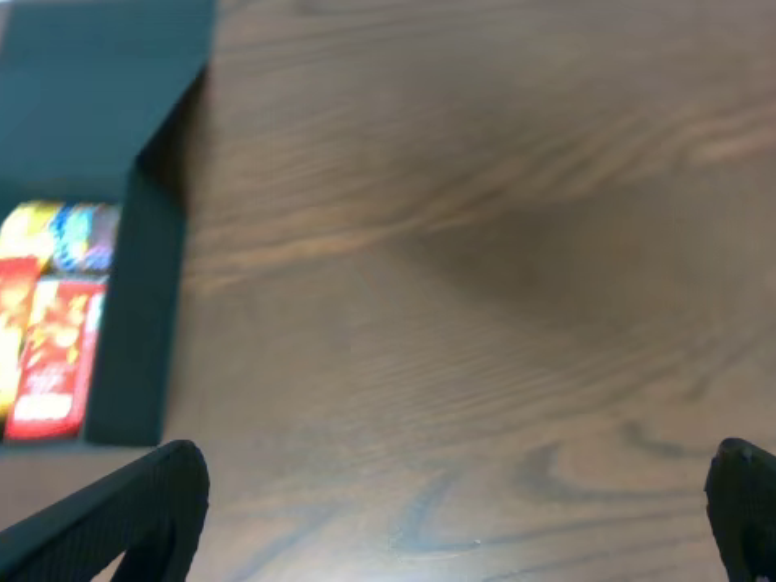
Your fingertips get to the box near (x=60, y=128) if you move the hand 0.293 m to the left, 0.019 m up and 0.329 m forward.
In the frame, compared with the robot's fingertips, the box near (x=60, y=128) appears higher.
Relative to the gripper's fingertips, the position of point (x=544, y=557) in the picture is lower.
